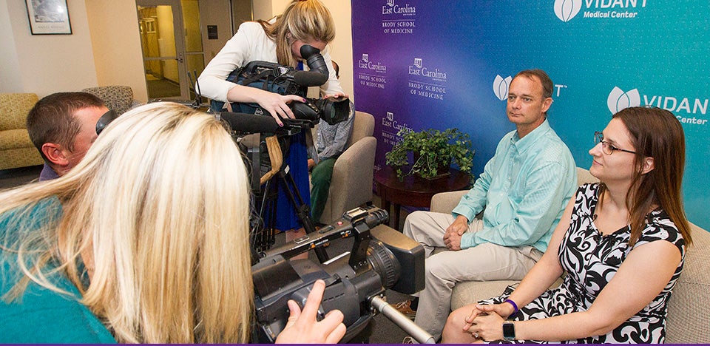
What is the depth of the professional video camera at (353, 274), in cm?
89.7
